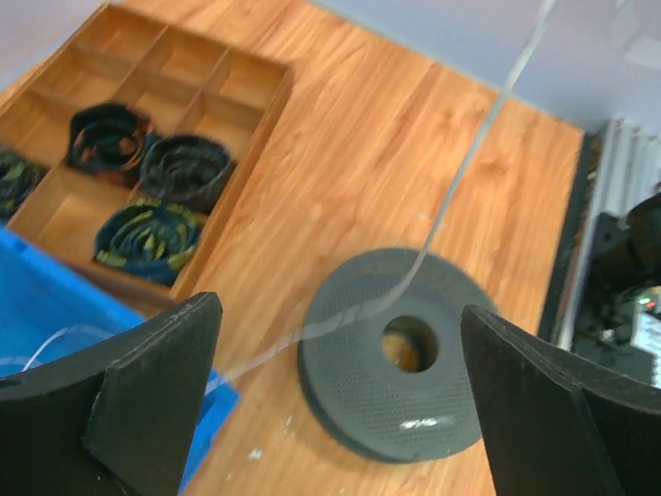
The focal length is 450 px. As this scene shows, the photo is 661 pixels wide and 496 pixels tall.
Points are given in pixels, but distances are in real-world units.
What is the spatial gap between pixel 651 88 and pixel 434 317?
0.560 m

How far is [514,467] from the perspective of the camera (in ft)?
0.328

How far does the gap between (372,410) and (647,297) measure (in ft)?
1.353

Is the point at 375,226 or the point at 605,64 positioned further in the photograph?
the point at 605,64

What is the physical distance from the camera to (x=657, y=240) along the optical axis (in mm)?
445

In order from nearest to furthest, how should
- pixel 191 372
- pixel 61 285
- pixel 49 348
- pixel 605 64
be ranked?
pixel 191 372
pixel 61 285
pixel 49 348
pixel 605 64

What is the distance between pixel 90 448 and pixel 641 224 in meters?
0.541

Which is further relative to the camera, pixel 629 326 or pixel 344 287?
pixel 629 326

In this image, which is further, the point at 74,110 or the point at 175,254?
the point at 74,110

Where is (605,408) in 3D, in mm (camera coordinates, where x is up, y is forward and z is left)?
(-25, 67, -43)

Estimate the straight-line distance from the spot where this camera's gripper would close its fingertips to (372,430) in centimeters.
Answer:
25.7

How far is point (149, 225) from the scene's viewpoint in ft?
1.480

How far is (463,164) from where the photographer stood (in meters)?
0.609

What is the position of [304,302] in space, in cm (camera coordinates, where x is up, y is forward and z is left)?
(-5.9, 48.4, 2.8)

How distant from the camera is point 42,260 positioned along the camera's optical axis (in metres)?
0.345

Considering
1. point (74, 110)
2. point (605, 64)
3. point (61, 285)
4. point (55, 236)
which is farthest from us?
point (605, 64)

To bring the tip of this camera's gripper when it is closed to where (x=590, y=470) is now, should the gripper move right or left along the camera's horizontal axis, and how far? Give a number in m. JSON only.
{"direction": "right", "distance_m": 0.039}

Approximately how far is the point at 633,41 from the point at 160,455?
0.798m

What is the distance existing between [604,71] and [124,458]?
2.696 ft

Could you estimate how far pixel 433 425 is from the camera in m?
0.377

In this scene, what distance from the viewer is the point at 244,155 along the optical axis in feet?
1.649

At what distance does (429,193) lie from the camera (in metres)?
0.582

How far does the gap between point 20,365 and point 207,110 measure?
34.8cm

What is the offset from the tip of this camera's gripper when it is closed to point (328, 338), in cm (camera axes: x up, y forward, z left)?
(-6.1, 25.0, 0.4)

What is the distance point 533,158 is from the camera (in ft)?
2.114

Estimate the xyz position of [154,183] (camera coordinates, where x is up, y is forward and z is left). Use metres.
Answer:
(0.066, 0.459, 0.180)

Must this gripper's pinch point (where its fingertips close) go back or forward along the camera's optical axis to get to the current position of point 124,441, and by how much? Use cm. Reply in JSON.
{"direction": "back", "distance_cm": 6.1}
